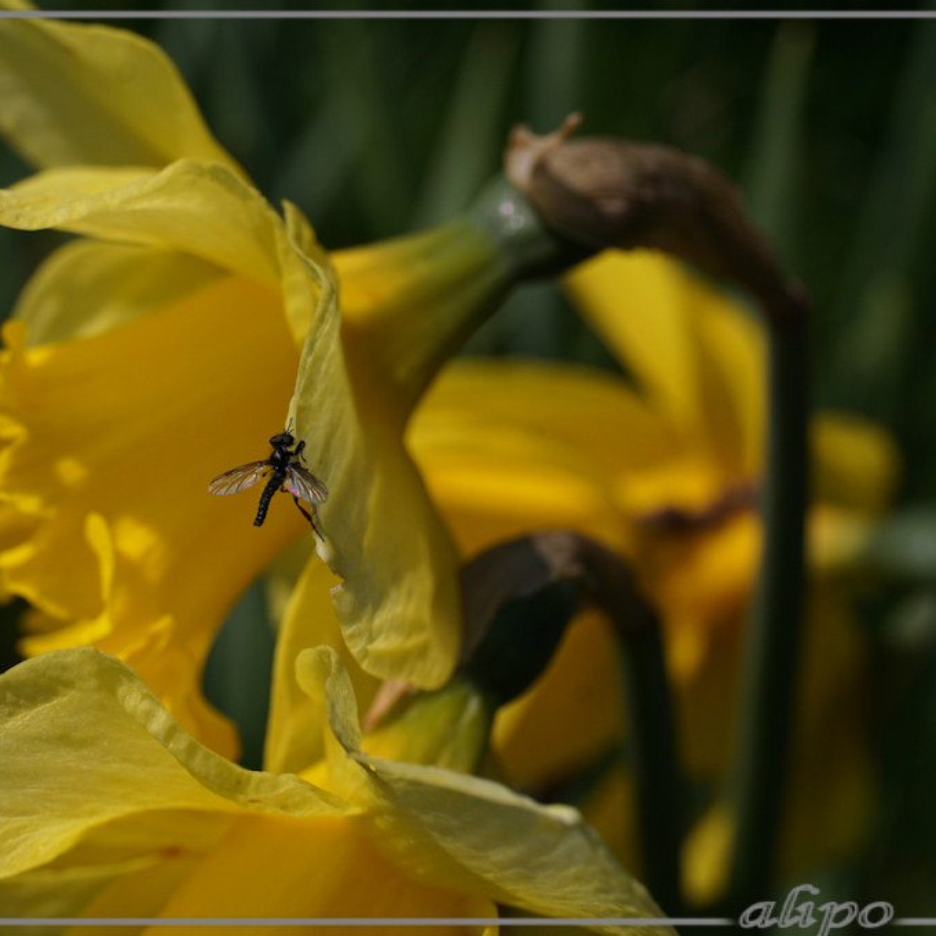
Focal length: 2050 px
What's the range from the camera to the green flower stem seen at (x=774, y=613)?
About 7 in.

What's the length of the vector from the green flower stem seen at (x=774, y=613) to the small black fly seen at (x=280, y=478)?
About 2 in.

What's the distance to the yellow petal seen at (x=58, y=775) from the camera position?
About 6 in.

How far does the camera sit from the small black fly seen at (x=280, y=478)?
About 6 in.

